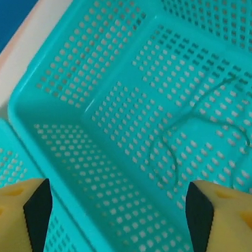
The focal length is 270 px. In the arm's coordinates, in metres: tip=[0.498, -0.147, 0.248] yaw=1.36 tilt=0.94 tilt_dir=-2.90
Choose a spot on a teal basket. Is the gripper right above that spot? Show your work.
Teal basket: at (69, 90)
Going straight down, the gripper lands at: (228, 194)
Offset right in the picture ≈ -0.185 m
Offset up in the picture ≈ 0.134 m
Picture right, in the arm's axes = (cos(yaw), sin(yaw)) = (cos(1.36), sin(1.36)) = (0.209, 0.978)
Picture up, in the arm's axes = (-sin(yaw), cos(yaw)) = (-0.978, 0.209)
Move = offset right × picture right + offset up × picture up = -0.185 × (0.209, 0.978) + 0.134 × (-0.978, 0.209) = (-0.170, -0.153) m
Goal = tip + move = (0.498, -0.147) + (-0.170, -0.153) = (0.328, -0.300) m
Length of the move = √((-0.170)² + (-0.153)²) = 0.229 m
Lined up (within 0.02 m)? 0.229 ≥ 0.02, so no
